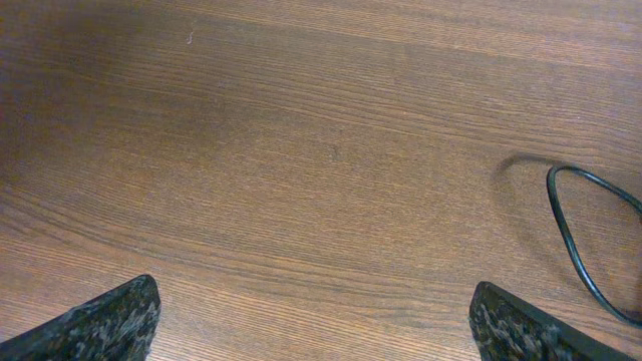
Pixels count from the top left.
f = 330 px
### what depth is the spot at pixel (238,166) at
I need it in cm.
~31.4 centimetres

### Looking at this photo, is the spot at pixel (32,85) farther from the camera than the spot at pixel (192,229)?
Yes

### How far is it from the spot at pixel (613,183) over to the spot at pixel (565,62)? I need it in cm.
~12.9 centimetres

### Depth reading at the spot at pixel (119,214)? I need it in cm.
~30.7 centimetres

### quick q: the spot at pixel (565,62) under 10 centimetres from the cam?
No

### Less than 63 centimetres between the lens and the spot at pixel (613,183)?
Yes

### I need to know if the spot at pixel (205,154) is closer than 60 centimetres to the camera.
Yes

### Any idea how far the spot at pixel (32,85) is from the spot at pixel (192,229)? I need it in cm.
~25.9 centimetres

